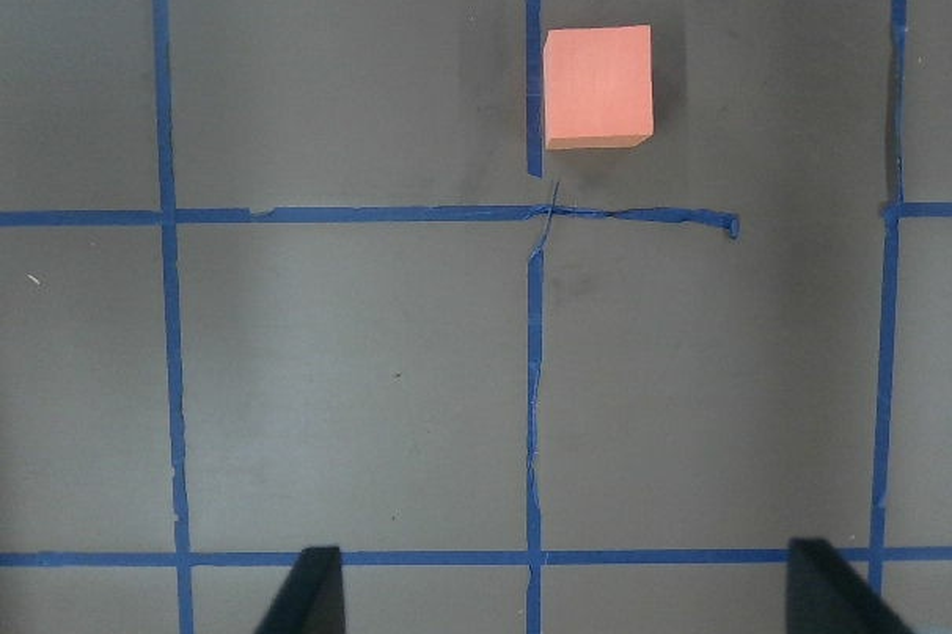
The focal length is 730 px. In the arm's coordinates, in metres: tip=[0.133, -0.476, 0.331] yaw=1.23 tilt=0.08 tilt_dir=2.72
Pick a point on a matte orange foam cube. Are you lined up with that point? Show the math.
Matte orange foam cube: pixel (599, 68)
Spot straight below the gripper: (526, 370)
Offset right in the picture: about 0.045 m
Offset up in the picture: about 0.181 m
Picture right, in the arm's axes = (cos(yaw), sin(yaw)) = (cos(1.23), sin(1.23)) = (0.334, 0.942)
Picture up, in the arm's axes = (-sin(yaw), cos(yaw)) = (-0.942, 0.334)
Move = offset right * picture right + offset up * picture up = 0.045 * (0.334, 0.942) + 0.181 * (-0.942, 0.334) = (-0.155, 0.103) m
Target = tip + move = (0.133, -0.476) + (-0.155, 0.103) = (-0.022, -0.373) m
Distance to move = sqrt((-0.155)^2 + 0.103^2) = 0.186 m
Lined up (within 0.02 m)? 0.186 >= 0.02, so no
